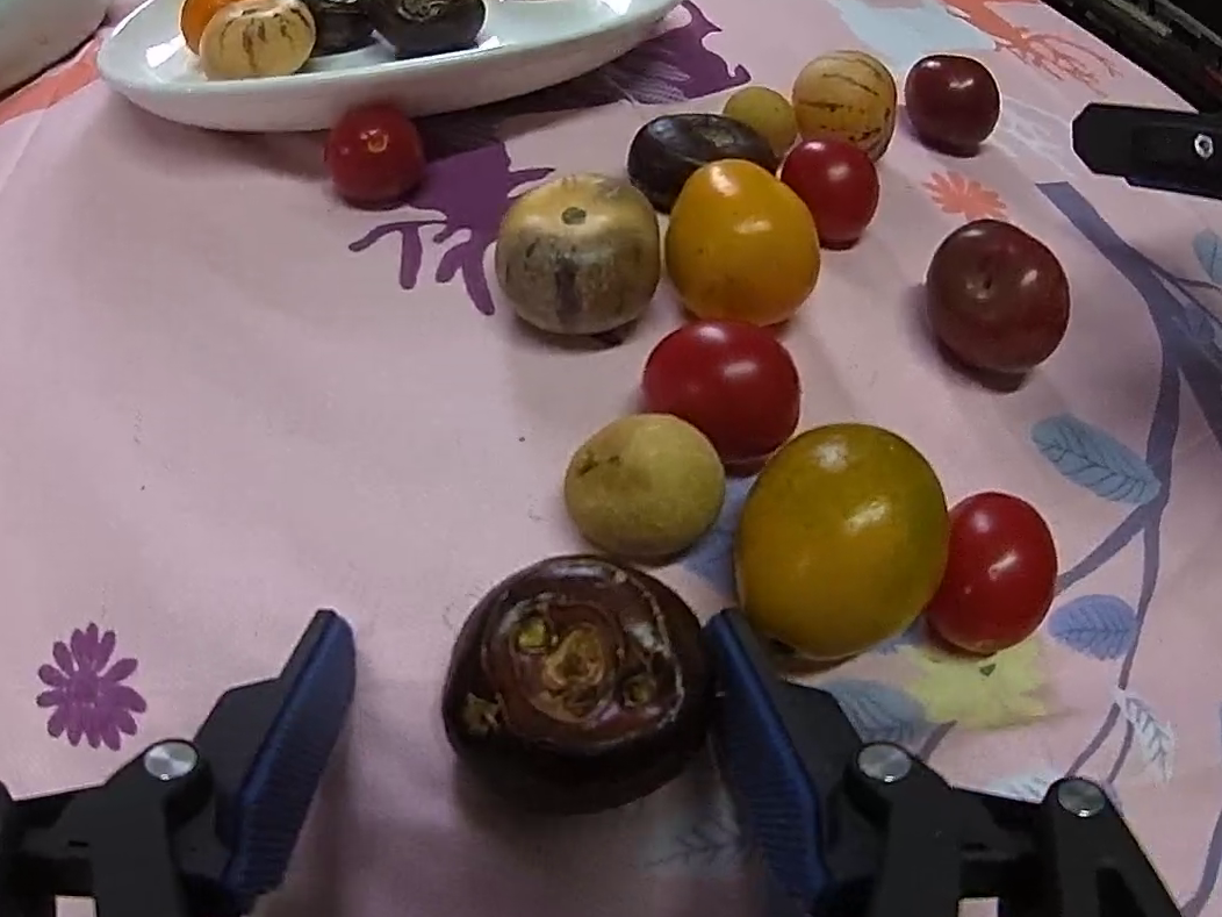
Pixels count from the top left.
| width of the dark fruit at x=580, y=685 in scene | 4 cm |
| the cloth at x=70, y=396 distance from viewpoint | 16 cm |
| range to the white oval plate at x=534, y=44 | 19 cm |
